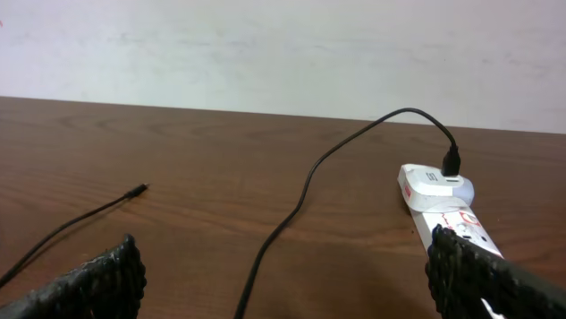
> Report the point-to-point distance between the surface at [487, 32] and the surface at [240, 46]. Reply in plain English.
Estimated: 45 cm.
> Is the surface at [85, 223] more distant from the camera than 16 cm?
Yes
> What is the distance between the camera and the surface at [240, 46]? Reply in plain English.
Its depth is about 57 cm.
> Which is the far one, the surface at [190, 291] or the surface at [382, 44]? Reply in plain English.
The surface at [382, 44], it's more distant.
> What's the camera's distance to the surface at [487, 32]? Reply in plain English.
51 cm.
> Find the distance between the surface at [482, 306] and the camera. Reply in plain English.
Close to 7 cm.
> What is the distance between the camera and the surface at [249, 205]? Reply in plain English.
It's roughly 37 cm from the lens.
